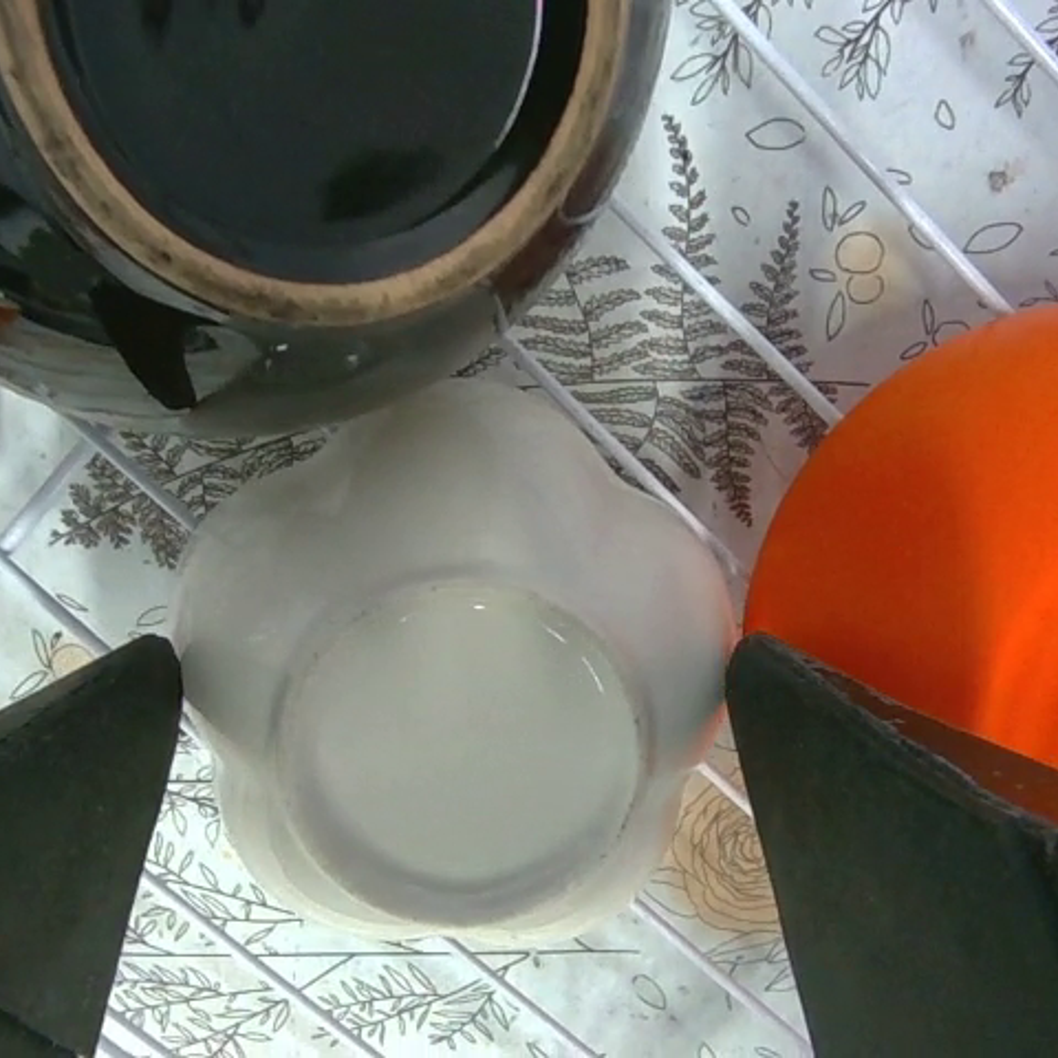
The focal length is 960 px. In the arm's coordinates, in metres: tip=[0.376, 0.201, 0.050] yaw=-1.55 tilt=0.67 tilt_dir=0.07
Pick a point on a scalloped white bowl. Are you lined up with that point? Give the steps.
Scalloped white bowl: at (452, 752)
Spot straight below the gripper: (453, 656)
Error right in the picture ≈ 0.001 m
Error up in the picture ≈ -0.005 m
Picture right, in the arm's axes = (cos(yaw), sin(yaw)) = (cos(-1.55), sin(-1.55)) = (0.021, -1.000)
Picture up, in the arm's axes = (-sin(yaw), cos(yaw)) = (1.000, 0.021)
Move = error right * picture right + error up * picture up = 0.001 * (0.021, -1.000) + (-0.005) * (1.000, 0.021) = (-0.005, -0.001) m
Goal = tip + move = (0.376, 0.201) + (-0.005, -0.001) = (0.371, 0.200) m
Distance to move = sqrt((-0.005)^2 + (-0.001)^2) = 0.005 m
Lined up (within 0.02 m)? 0.005 < 0.02, so yes
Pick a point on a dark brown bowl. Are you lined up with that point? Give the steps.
Dark brown bowl: at (287, 133)
Spot straight below the gripper: (453, 656)
Error right in the picture ≈ -0.011 m
Error up in the picture ≈ 0.065 m
Picture right, in the arm's axes = (cos(yaw), sin(yaw)) = (cos(-1.55), sin(-1.55)) = (0.021, -1.000)
Picture up, in the arm's axes = (-sin(yaw), cos(yaw)) = (1.000, 0.021)
Move = error right * picture right + error up * picture up = -0.011 * (0.021, -1.000) + 0.065 * (1.000, 0.021) = (0.065, 0.012) m
Goal = tip + move = (0.376, 0.201) + (0.065, 0.012) = (0.441, 0.213) m
Distance to move = sqrt(0.065^2 + 0.012^2) = 0.066 m
Lined up (within 0.02 m)? 0.066 >= 0.02, so no
